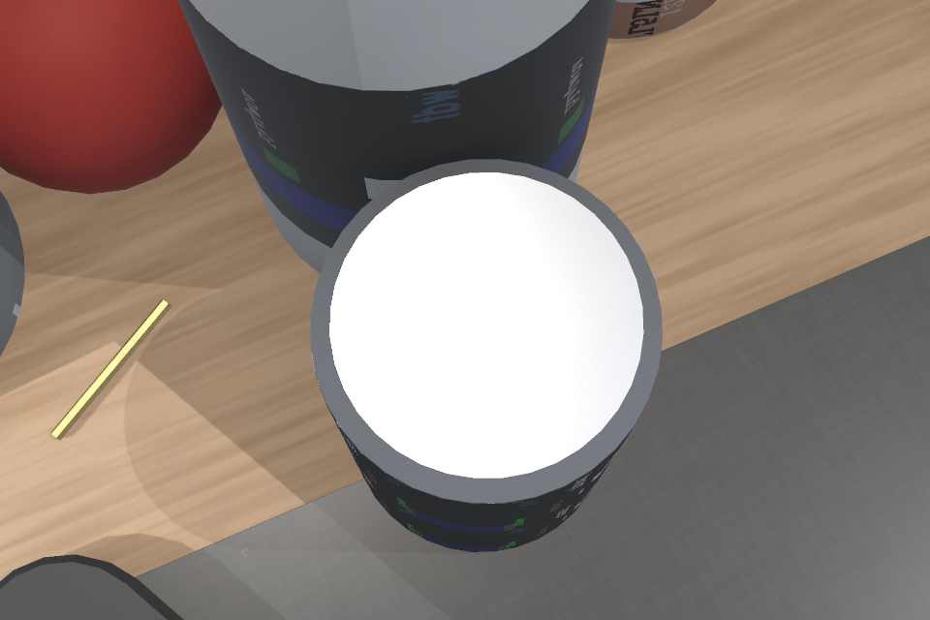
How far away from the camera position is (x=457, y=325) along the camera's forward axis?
0.948 feet

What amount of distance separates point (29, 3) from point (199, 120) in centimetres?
4.9

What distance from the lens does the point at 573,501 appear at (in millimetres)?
337

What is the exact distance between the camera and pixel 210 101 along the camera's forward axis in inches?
15.25

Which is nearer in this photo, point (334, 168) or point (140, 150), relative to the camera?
point (334, 168)

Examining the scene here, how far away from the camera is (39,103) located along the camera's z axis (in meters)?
0.36

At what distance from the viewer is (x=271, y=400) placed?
40.9 centimetres

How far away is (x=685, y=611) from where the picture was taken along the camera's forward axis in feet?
1.30

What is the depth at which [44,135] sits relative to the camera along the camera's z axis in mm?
369

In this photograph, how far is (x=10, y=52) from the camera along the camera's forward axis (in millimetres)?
362

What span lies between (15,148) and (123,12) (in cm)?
4.3

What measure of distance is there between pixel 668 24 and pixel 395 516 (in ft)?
0.50

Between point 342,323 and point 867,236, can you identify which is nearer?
point 342,323

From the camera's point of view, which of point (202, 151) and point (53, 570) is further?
point (202, 151)

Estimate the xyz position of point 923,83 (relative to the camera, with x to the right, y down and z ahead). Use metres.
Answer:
(0.126, -0.062, 0.429)

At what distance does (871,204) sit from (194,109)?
0.18 m

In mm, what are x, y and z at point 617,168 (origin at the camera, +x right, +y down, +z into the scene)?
(41, -38, 424)
